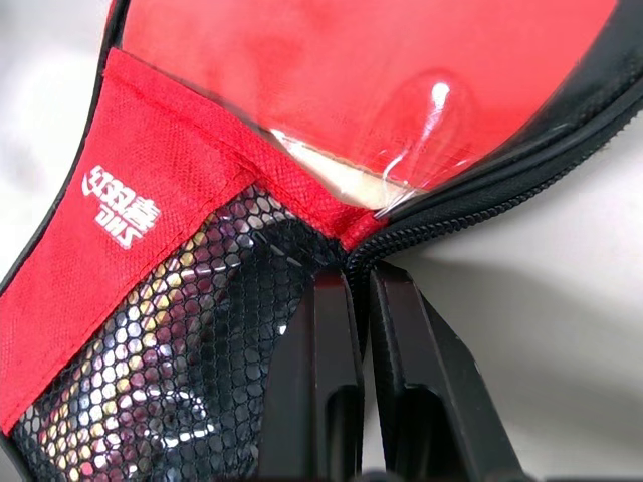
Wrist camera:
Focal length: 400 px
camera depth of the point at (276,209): 10 cm
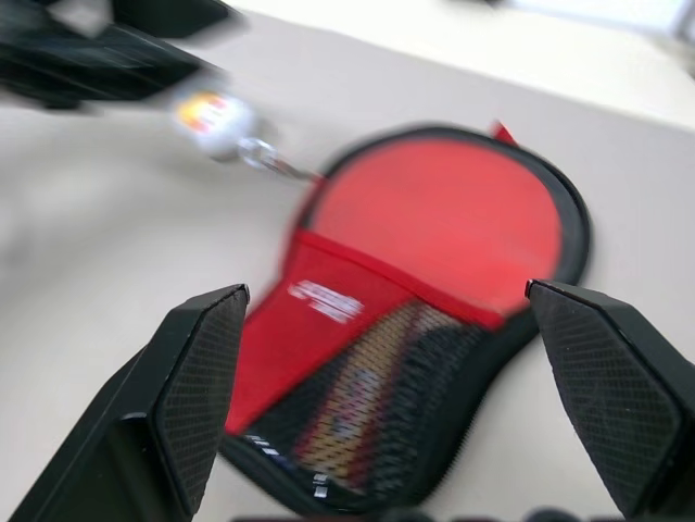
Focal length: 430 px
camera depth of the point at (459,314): 21 cm
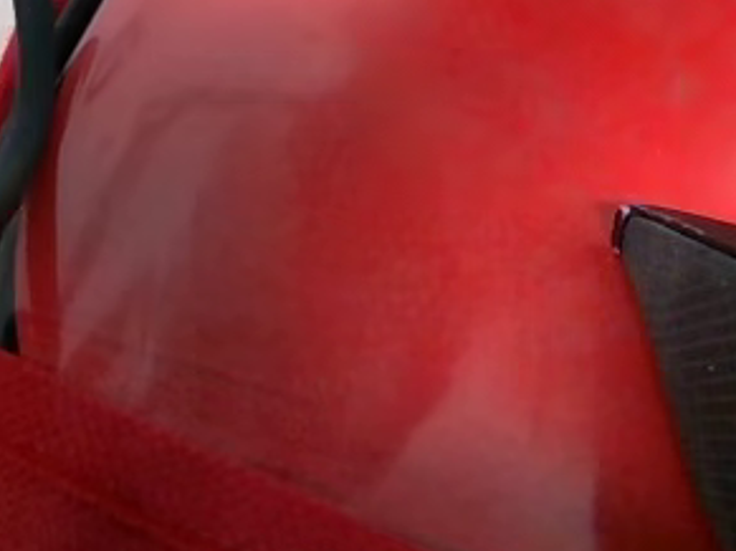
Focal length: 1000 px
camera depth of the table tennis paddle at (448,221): 11 cm
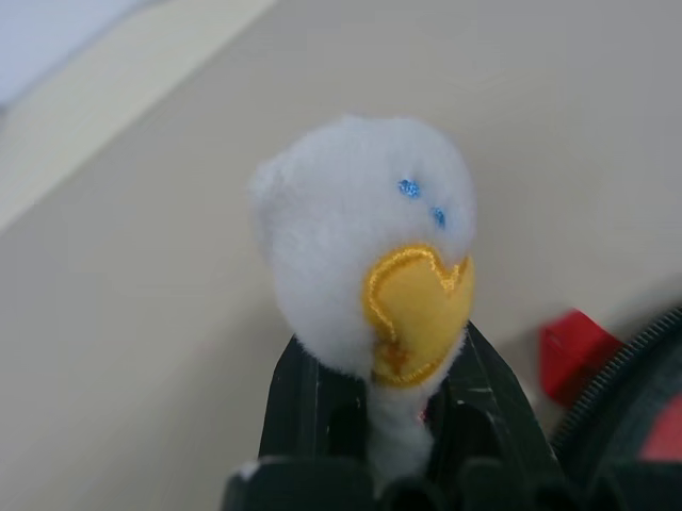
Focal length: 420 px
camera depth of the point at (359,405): 6 cm
